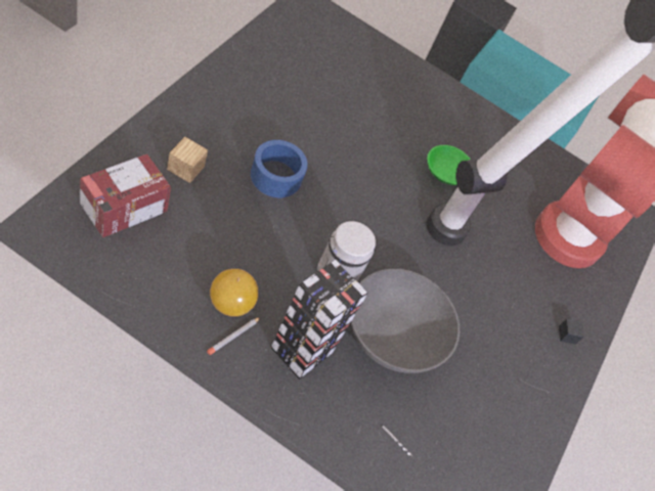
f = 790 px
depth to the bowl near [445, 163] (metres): 1.60
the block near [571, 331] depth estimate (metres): 1.41
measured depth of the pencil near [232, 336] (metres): 1.26
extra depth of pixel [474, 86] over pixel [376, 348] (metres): 1.25
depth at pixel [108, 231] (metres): 1.30
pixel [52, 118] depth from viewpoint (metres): 2.52
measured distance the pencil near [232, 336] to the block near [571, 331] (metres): 0.60
